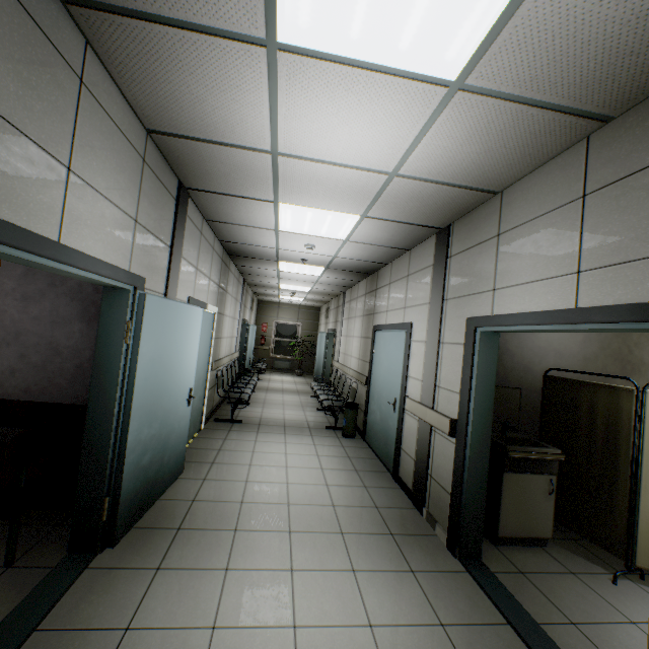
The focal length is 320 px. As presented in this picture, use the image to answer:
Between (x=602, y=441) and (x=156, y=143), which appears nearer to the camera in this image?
(x=156, y=143)

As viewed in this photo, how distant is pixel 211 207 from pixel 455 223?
289 centimetres

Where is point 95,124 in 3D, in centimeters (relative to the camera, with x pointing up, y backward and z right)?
(118, -191, -135)

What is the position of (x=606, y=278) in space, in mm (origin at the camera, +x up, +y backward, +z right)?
(263, -1850, 1610)

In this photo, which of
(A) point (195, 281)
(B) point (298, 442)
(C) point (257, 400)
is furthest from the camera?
(C) point (257, 400)

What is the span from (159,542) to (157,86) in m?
3.40

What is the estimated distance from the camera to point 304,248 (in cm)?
543

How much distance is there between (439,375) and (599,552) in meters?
2.30

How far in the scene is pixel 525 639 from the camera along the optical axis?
212 cm

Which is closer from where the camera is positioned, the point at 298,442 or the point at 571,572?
the point at 571,572

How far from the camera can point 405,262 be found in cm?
506

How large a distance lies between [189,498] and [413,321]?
343 cm

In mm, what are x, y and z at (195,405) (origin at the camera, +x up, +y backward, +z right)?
(-1265, -5094, -2030)

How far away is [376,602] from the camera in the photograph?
2326 millimetres

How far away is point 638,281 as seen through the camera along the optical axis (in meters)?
1.68

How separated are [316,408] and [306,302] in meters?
6.69

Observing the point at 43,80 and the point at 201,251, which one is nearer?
the point at 43,80

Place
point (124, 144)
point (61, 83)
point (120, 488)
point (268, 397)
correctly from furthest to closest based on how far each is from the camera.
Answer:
point (268, 397), point (120, 488), point (124, 144), point (61, 83)

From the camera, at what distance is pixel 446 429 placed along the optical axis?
325cm

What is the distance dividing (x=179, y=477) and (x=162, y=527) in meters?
1.03

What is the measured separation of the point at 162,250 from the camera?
3.13 m

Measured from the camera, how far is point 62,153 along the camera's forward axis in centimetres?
167

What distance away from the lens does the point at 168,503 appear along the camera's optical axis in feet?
10.9
